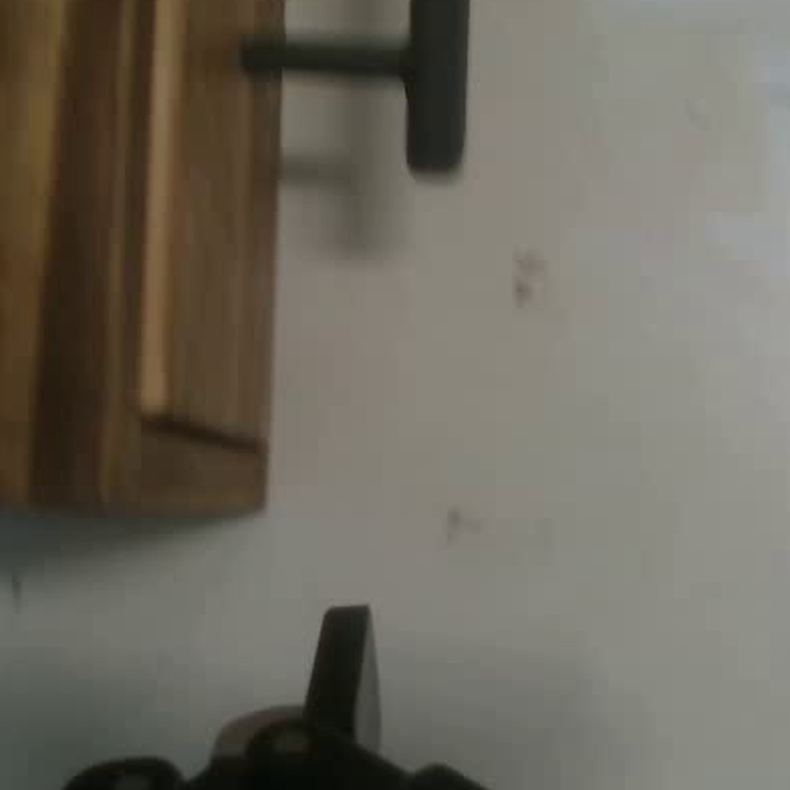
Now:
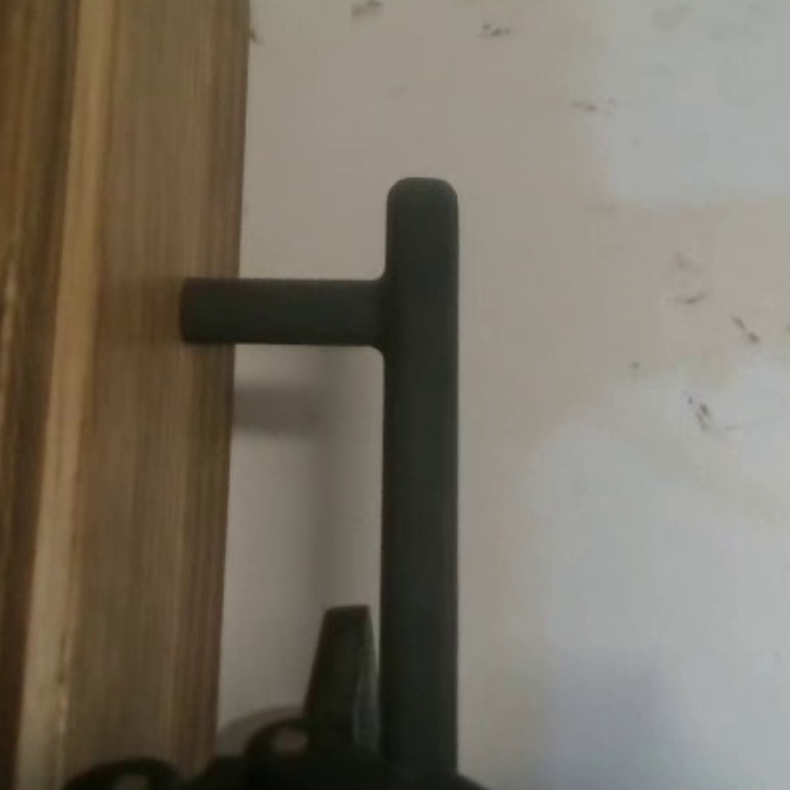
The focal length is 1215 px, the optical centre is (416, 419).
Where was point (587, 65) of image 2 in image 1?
out of view
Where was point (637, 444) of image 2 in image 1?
out of view
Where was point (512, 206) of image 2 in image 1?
out of view
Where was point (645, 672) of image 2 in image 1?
out of view
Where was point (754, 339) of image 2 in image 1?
out of view
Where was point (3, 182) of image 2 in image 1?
out of view
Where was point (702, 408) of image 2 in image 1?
out of view
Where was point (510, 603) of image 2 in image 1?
out of view
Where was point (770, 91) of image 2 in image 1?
out of view
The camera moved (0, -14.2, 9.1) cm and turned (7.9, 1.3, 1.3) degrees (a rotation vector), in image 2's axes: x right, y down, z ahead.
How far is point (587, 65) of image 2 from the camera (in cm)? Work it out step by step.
Same point in image 1: out of view, so can't triangulate
Estimated depth ≈ 32.2 cm
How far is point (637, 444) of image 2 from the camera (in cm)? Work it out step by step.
Same point in image 1: out of view, so can't triangulate
Estimated depth ≈ 29.9 cm
